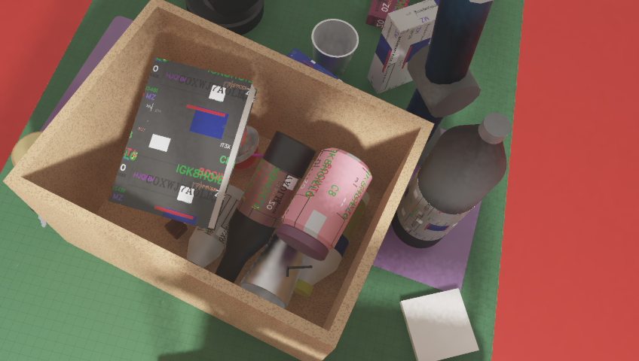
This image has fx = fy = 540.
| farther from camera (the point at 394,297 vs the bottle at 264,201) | The point at 394,297 |
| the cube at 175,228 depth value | 79.1 cm |
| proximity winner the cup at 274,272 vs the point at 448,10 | The point at 448,10 |
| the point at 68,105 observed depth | 63.6 cm |
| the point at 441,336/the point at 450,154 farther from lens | The point at 441,336 |
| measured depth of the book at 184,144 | 65.8 cm |
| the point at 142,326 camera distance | 75.6 cm |
